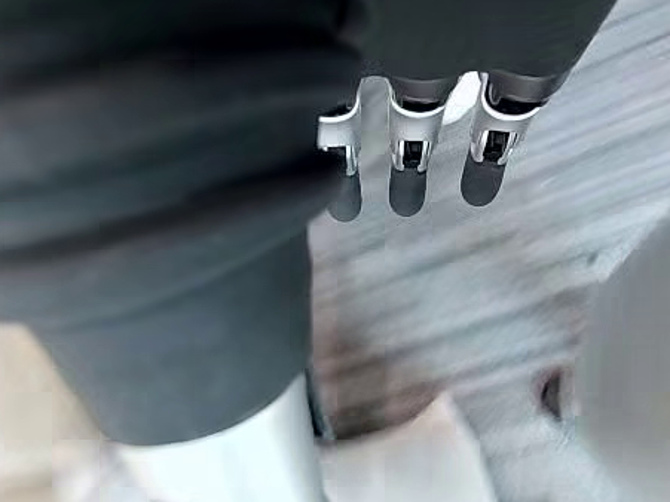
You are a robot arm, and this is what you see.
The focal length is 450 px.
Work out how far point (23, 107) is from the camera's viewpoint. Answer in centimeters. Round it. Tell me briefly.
From the lens, point (23, 107) is about 4 cm away.
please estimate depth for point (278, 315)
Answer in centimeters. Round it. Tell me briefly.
The z-distance from the camera to point (278, 315) is 7 cm.
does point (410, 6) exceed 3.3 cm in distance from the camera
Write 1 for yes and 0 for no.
1
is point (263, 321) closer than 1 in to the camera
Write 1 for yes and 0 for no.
0
